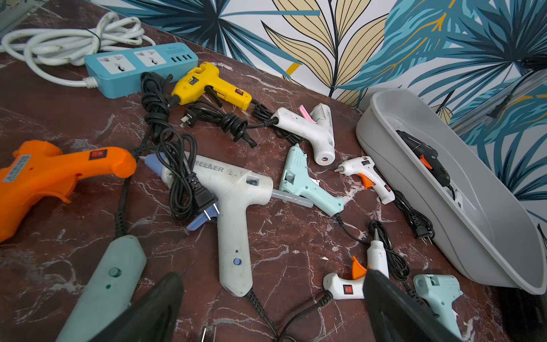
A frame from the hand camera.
Q1. Which way must you shift to be aligned with the orange gun seen at column 57, row 173: left or right?
A1. Left

Q2. How far to the side of the end effector does the white glue gun seen at column 359, row 165 lie?
A2. 0.185 metres right

Q3. Am I, at my fingertips, closer than 0.12 metres to the big off-white glue gun seen at column 242, row 188? Yes or no?
A3. No

Q4. How far does the arm still need to advance before the fingertips are even with the white glue gun seen at column 359, row 165?
A4. About 0.305 metres

Q5. How far off is the orange gun seen at column 57, row 173 from whoever took this picture?
A5. About 0.182 metres

